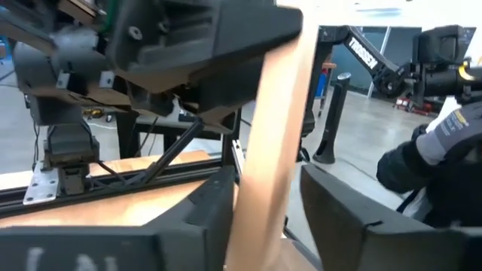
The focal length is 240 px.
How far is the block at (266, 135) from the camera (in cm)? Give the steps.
Physical size ≈ 2.0 cm
Edge pixels: (250, 133), (297, 141)
Size in pixels = √((297 − 250)² + (141 − 133)²) = 48 px
Distance from the camera = focal length × physical size ÷ size in pixels = 240 × 2.0 ÷ 48 = 10.0 cm
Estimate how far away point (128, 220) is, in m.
0.483
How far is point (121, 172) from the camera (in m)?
0.634
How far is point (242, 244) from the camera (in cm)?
9.5
